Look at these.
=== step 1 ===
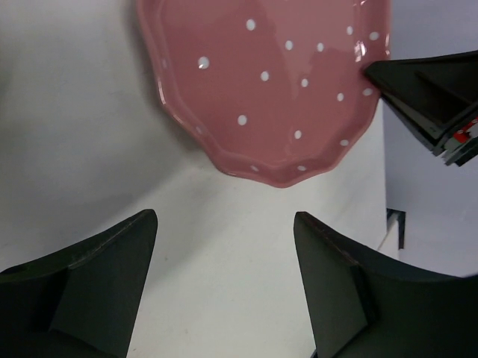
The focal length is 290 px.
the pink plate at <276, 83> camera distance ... 203 mm.
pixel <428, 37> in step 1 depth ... 402 mm.
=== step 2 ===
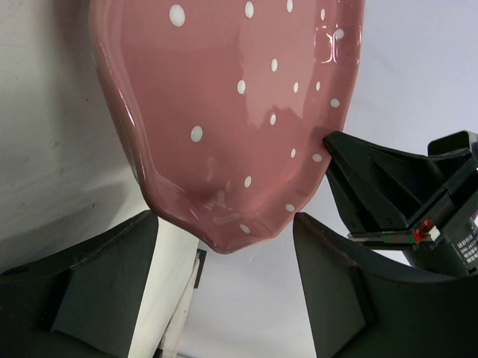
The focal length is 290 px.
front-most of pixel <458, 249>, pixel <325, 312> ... Pixel <325, 312>.
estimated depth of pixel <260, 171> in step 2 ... 175 mm.
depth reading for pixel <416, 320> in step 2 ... 54 mm.
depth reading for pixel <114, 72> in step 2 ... 75 mm.
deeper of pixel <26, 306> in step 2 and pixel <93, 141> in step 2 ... Pixel <93, 141> in step 2.
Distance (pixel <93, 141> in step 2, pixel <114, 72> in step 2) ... 40 mm.
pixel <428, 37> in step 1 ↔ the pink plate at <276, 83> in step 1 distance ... 339 mm.
